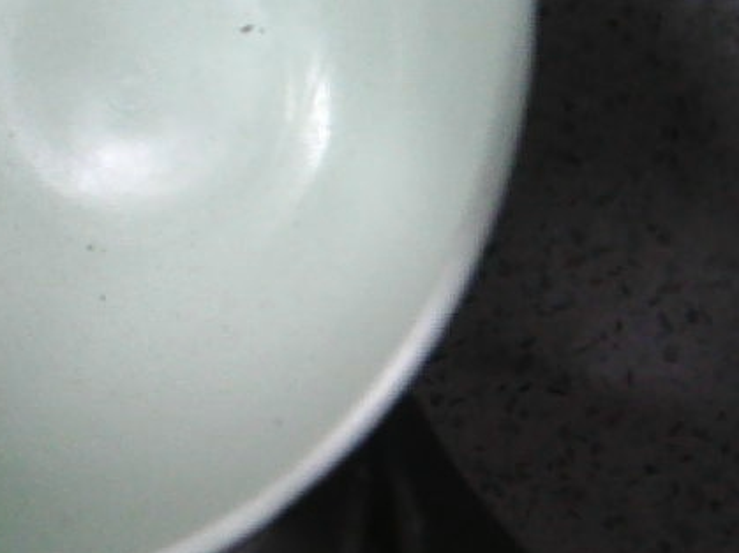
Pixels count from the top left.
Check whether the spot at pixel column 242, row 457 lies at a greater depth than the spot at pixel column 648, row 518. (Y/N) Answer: N
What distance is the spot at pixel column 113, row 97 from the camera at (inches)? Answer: Its depth is about 5.7 inches.
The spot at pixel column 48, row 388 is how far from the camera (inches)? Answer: Approximately 5.3 inches.
